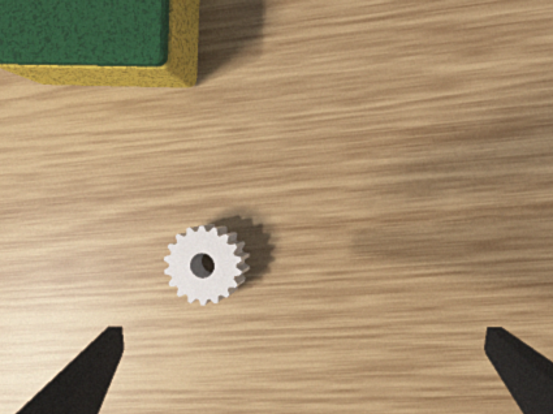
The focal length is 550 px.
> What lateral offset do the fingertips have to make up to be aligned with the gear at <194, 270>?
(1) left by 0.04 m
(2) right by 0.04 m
1
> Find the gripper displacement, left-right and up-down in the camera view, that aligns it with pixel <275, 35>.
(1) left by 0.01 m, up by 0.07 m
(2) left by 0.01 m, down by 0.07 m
1
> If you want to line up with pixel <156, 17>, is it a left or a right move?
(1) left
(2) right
1
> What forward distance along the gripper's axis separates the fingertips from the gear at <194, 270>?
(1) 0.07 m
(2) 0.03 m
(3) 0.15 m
1
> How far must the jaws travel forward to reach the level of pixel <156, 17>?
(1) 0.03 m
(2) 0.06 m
2
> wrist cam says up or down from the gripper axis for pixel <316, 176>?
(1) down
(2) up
2
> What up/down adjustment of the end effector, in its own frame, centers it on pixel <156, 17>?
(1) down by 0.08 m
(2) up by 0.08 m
2
